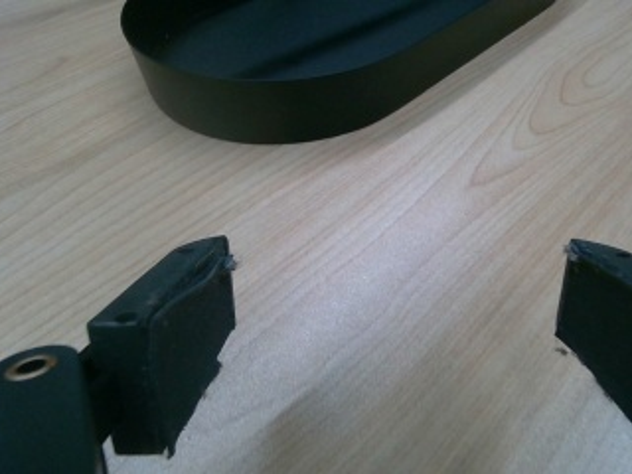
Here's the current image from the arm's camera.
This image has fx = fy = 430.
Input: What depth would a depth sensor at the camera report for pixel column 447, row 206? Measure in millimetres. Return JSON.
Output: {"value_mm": 160}
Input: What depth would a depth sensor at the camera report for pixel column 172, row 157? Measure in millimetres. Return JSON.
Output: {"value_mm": 191}
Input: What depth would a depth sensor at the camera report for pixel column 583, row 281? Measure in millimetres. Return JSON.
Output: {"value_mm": 81}
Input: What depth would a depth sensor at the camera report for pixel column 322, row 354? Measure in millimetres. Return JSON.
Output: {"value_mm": 129}
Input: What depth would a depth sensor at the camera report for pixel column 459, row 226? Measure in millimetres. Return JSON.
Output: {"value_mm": 154}
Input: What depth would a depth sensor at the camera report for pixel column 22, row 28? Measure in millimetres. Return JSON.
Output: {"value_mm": 280}
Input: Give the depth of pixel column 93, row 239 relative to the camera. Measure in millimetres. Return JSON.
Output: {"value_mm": 165}
